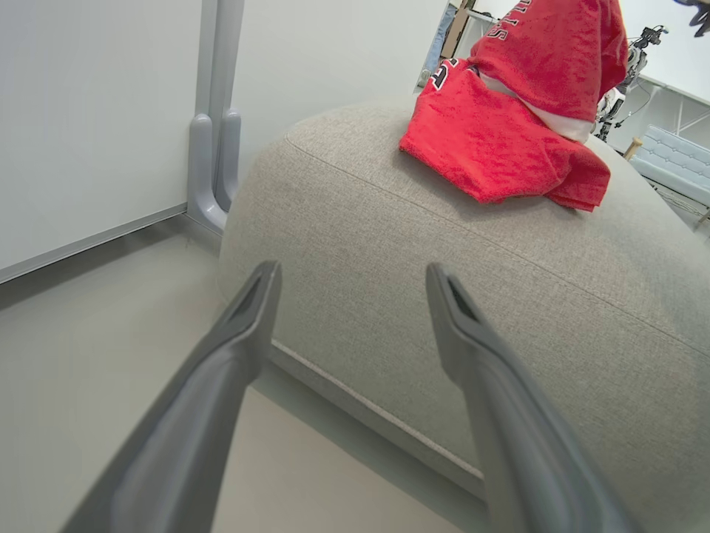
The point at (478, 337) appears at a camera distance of 8.1 centimeters.
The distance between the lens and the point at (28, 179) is 37.8 centimeters.
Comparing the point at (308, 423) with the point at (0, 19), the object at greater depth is the point at (308, 423).
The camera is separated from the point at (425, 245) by 30.3 centimeters.
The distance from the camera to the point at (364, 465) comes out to 44.9 centimeters.
